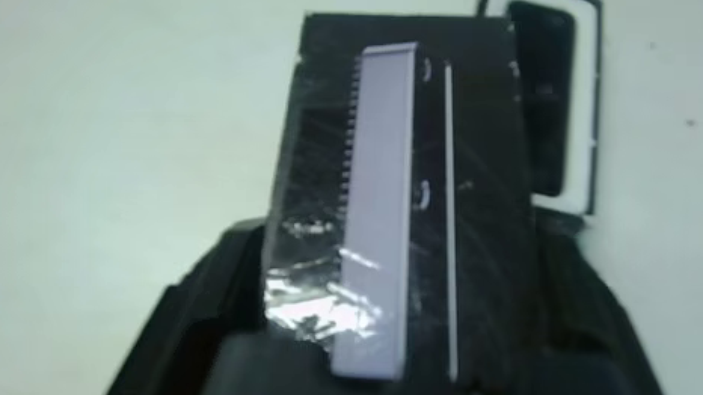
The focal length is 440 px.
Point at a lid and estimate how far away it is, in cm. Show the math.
Pixel: (402, 223)
Edges: (276, 199), (530, 202)
Apparent size = sqrt((530 - 276)**2 + (202 - 199)**2) = 254 px
Actual size ~ 5.2 cm
Distance = focal length * actual size / apparent size = 440 * 5.2 / 254 = 9.0 cm
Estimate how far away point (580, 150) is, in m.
0.152
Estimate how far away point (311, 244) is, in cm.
8.7
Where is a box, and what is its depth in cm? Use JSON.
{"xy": [552, 89], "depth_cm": 16.2}
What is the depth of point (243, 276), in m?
0.088
